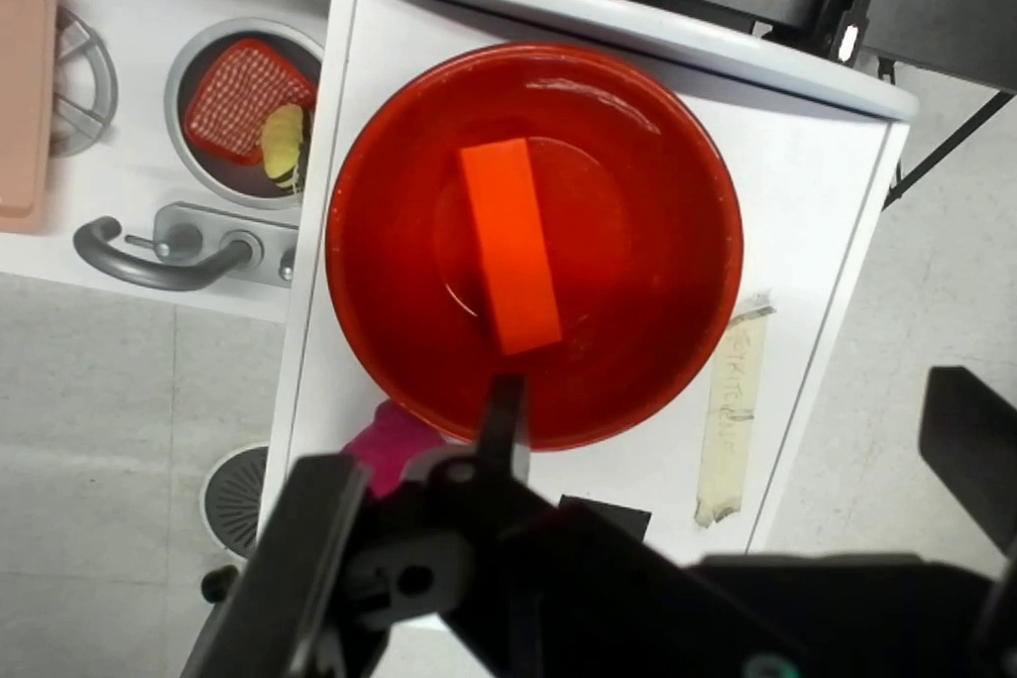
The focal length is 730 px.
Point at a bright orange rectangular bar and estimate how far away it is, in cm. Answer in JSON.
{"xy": [511, 247], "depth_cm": 31.0}
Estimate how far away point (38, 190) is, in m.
0.622
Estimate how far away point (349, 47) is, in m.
0.300
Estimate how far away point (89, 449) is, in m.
1.181
